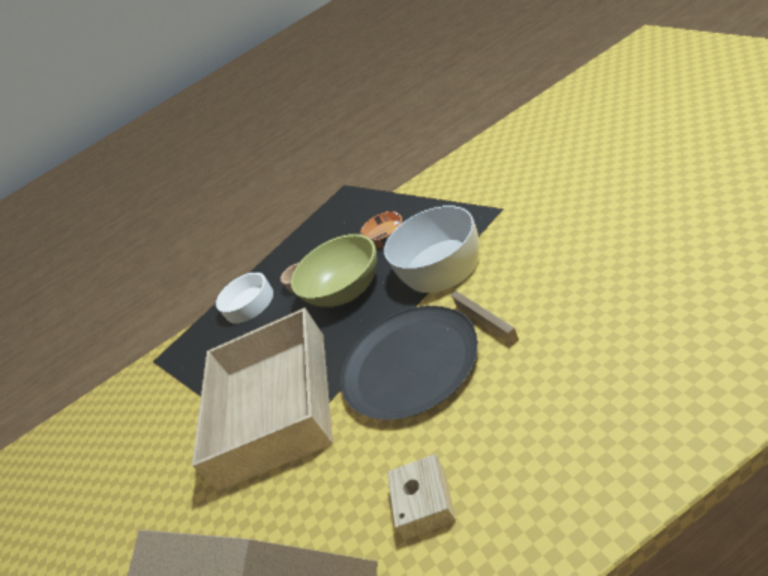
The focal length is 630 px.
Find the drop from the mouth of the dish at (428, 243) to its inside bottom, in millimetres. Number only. 51
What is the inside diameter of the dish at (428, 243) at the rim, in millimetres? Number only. 120
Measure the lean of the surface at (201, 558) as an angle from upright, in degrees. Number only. 69
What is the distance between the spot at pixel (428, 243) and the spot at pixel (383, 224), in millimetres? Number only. 118
